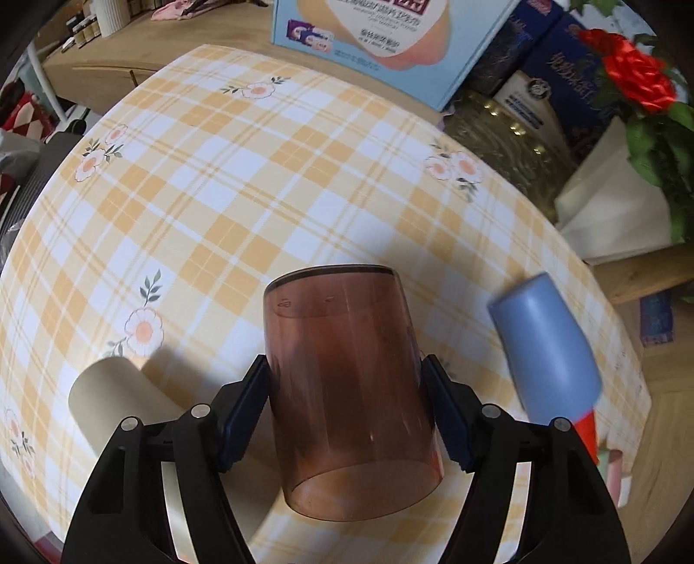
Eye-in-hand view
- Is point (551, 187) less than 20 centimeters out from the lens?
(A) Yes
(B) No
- B
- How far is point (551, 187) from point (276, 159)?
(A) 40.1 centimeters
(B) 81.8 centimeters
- A
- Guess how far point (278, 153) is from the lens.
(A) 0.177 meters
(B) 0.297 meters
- A
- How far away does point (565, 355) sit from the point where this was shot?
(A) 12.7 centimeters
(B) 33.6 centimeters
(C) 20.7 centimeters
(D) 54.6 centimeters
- A
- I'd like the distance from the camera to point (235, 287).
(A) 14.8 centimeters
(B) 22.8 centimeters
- A
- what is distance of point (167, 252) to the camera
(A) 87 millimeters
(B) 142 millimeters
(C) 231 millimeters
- B
